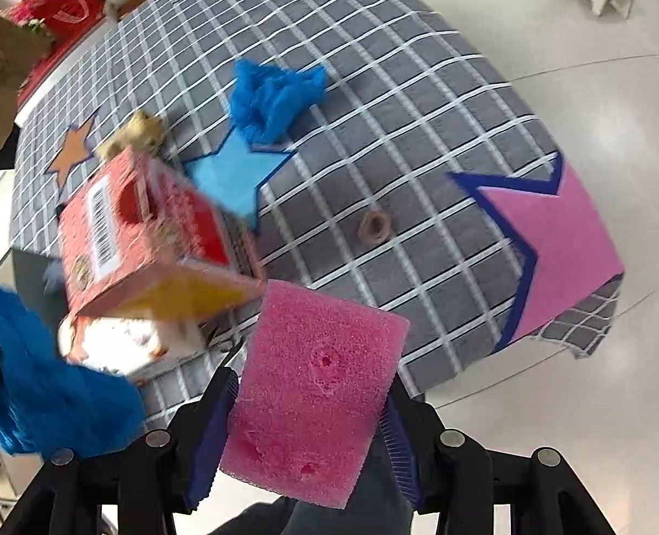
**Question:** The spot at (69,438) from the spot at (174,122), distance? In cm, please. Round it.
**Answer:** Around 37 cm

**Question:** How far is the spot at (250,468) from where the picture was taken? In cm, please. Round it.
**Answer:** Around 10 cm

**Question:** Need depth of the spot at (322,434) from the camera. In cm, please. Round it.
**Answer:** Around 10 cm

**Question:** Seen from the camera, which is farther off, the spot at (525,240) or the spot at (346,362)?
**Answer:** The spot at (525,240)

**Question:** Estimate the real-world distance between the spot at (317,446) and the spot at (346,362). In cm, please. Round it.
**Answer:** Around 3 cm

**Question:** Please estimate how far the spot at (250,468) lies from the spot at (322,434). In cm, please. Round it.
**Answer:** Around 3 cm

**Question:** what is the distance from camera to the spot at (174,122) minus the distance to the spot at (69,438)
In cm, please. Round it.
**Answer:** Around 28 cm

